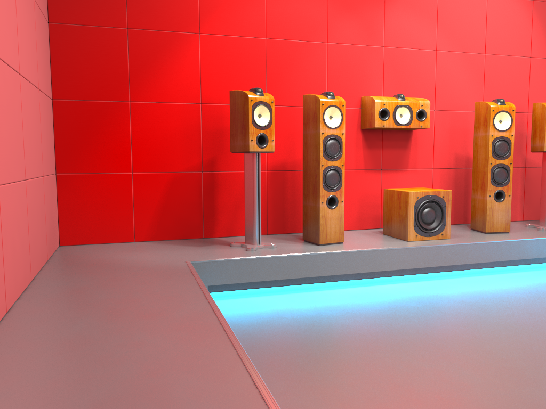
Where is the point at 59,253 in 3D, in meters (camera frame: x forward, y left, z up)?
(3.03, 1.37, -0.31)

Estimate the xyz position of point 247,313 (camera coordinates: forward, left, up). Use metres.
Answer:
(2.59, 0.14, -0.60)

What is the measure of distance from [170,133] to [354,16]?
1.74 meters

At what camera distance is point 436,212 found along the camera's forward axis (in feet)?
11.3

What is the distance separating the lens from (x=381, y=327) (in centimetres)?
237

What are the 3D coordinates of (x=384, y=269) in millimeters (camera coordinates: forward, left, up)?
(3139, -742, -430)

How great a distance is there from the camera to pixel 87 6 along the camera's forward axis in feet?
10.5

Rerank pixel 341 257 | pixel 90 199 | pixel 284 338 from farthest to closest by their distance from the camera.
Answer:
1. pixel 90 199
2. pixel 341 257
3. pixel 284 338

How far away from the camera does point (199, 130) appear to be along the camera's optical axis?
3.48 metres

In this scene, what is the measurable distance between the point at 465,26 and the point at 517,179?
57.6 inches

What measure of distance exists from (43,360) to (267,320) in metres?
1.26

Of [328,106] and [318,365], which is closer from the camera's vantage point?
[318,365]

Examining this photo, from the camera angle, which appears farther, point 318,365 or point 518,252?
point 518,252

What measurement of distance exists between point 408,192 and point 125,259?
77.1 inches

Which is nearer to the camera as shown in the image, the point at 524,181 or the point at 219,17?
the point at 219,17

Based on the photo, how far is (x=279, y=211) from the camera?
12.2 ft

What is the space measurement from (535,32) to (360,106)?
1.88 metres

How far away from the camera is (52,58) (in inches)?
124

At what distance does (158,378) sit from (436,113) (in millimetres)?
3489

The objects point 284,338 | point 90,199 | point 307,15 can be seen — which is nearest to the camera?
point 284,338

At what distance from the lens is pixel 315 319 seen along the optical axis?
2.50 meters

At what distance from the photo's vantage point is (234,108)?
10.2 ft

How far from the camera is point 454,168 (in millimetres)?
4165
